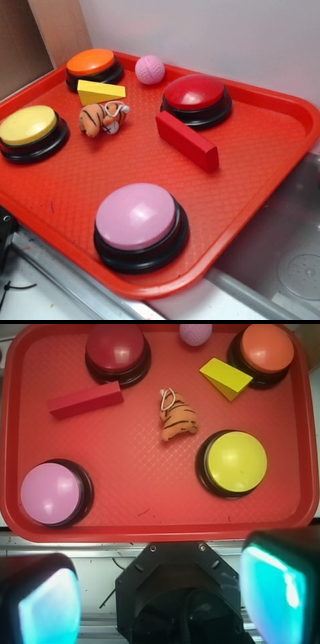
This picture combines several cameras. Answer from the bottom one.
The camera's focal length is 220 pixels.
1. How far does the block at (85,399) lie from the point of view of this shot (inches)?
It's 10.6 in away.
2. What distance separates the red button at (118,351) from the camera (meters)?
About 0.265 m from the camera.
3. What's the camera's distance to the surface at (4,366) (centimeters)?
About 29.3 cm from the camera.
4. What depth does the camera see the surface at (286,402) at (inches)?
Roughly 11.7 in.
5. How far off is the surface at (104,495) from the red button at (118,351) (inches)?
I'd say 7.1 in.
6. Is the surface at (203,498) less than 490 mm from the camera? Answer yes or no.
yes
